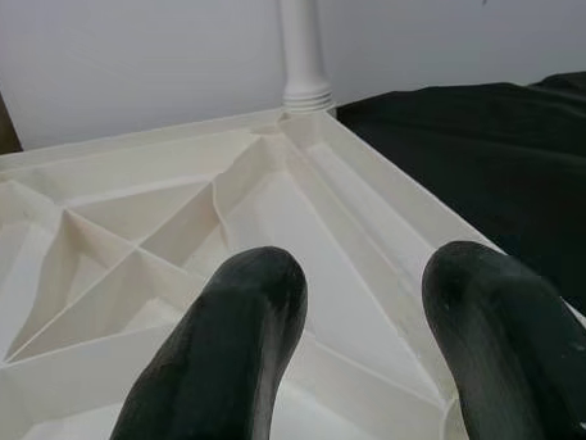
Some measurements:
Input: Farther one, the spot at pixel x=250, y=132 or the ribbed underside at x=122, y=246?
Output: The spot at pixel x=250, y=132
